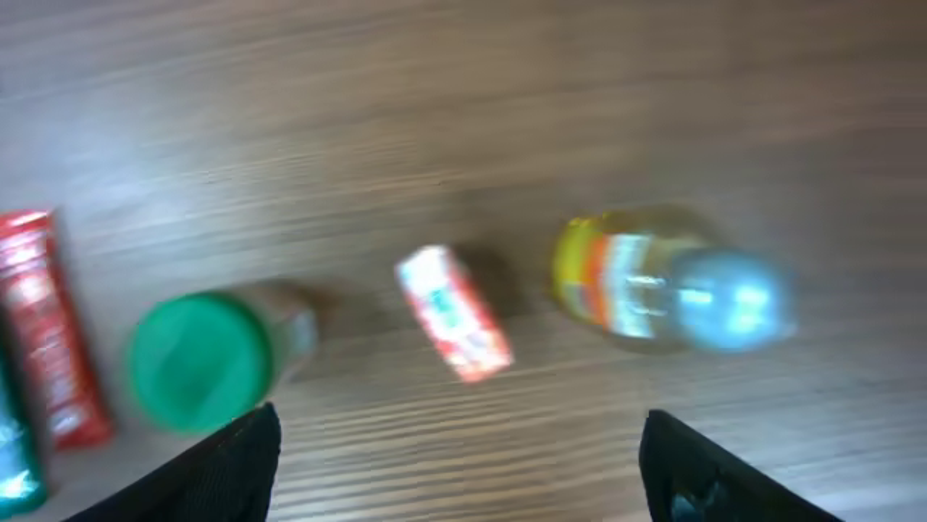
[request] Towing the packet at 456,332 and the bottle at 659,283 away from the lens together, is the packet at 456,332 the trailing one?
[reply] no
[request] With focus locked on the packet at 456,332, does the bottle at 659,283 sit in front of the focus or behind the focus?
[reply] in front of the focus
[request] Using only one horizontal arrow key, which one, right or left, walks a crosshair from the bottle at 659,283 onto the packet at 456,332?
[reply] left
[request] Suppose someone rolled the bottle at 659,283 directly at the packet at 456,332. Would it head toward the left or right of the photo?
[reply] left
